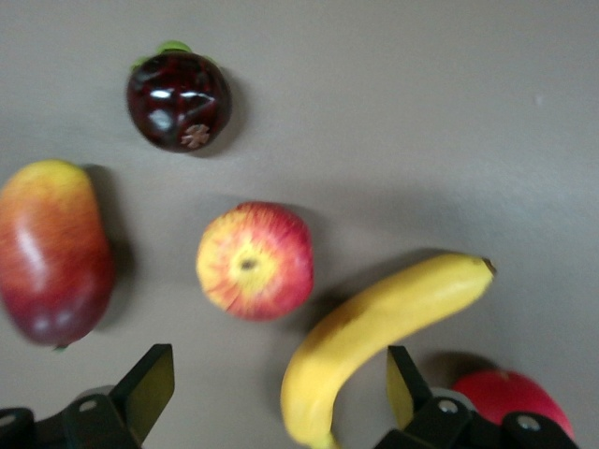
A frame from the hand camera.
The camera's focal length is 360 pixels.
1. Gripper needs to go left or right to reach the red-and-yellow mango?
left
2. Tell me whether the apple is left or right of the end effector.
left
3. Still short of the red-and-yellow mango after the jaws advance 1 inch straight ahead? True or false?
true
